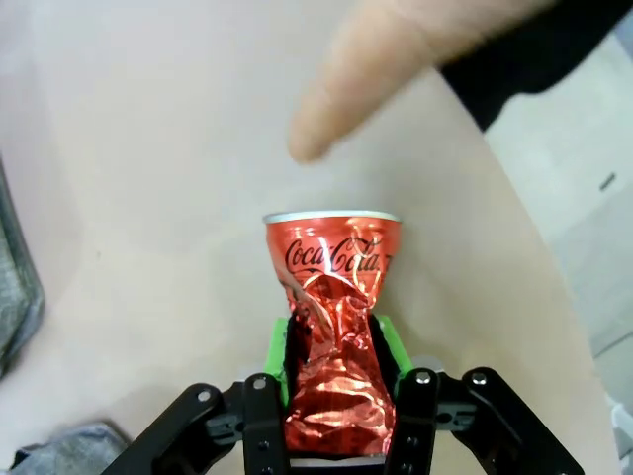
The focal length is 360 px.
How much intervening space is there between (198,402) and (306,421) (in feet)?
0.114

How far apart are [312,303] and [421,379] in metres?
0.044

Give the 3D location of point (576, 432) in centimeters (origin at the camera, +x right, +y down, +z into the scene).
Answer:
(14.4, 10.3, 14.2)

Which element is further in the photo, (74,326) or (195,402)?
(74,326)

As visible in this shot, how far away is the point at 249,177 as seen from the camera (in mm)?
169

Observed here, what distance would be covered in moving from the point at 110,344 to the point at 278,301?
0.371 feet

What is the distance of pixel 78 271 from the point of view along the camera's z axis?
19.1 cm

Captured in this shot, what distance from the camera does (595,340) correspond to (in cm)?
91.8

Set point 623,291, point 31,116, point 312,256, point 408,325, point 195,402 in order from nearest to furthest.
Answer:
point 195,402 < point 312,256 < point 408,325 < point 31,116 < point 623,291

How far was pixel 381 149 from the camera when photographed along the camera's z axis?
0.158m

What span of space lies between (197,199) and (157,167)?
31 millimetres

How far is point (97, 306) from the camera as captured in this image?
0.189 m

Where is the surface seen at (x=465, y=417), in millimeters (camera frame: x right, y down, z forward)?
(45, 52, 94)

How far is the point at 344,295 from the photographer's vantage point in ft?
0.392

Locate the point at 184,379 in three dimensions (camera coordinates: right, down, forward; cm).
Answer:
(-7.1, 7.3, 18.0)

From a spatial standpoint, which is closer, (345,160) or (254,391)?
(254,391)

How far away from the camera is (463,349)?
0.153m

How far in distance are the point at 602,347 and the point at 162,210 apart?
1336 millimetres

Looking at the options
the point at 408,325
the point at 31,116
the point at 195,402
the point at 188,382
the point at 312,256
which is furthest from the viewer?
the point at 31,116

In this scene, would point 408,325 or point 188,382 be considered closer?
point 408,325

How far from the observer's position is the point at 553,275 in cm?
14.4

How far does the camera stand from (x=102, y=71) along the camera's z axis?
0.611ft
